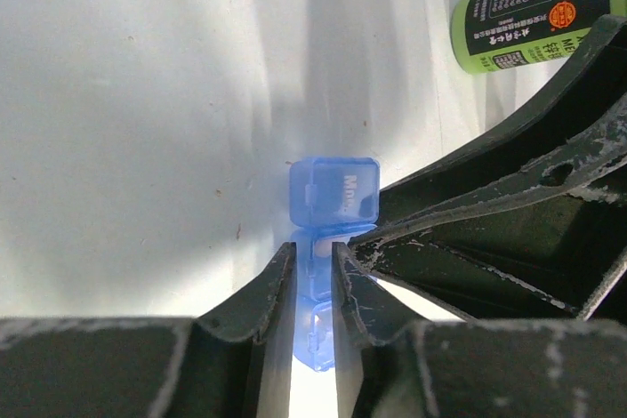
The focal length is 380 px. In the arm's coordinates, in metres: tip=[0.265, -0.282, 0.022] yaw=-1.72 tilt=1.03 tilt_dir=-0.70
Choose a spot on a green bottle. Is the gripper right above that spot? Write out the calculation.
Green bottle: at (518, 28)
Where the gripper would land: (313, 253)
Gap right in the image ~ 0.131 m
Gap up in the image ~ 0.113 m
Image right, in the arm's axes = (cos(yaw), sin(yaw)) = (cos(-1.72), sin(-1.72)) = (-0.149, -0.989)
Image up, in the arm's axes = (-sin(yaw), cos(yaw)) = (0.989, -0.149)
Move = gap right * image right + gap up * image up = 0.131 * (-0.149, -0.989) + 0.113 * (0.989, -0.149) = (0.092, -0.146) m
New position = tip + move = (0.265, -0.282) + (0.092, -0.146) = (0.357, -0.428) m
Distance to move = sqrt(0.092**2 + (-0.146)**2) = 0.173 m
Lined up (within 0.02 m)? 0.173 >= 0.02, so no
